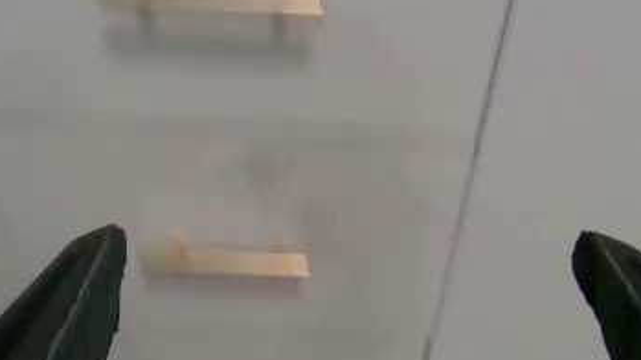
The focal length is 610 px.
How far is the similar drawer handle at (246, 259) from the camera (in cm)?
57.3
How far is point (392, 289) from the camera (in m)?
0.590
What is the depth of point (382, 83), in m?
0.455
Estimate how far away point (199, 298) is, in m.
0.604
